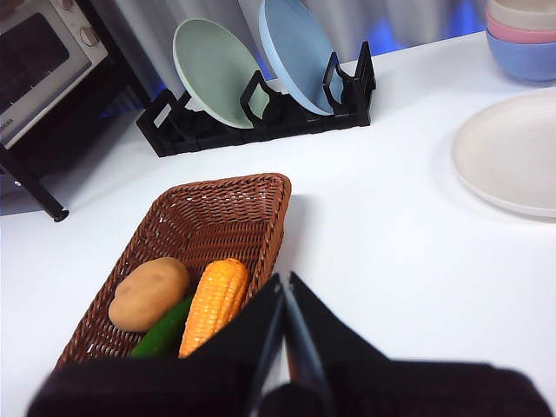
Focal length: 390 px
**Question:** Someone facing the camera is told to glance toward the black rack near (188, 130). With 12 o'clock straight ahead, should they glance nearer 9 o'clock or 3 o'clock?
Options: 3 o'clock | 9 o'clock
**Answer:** 3 o'clock

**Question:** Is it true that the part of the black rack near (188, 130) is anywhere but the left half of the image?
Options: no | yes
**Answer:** no

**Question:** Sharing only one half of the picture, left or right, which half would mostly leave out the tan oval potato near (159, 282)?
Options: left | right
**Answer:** right

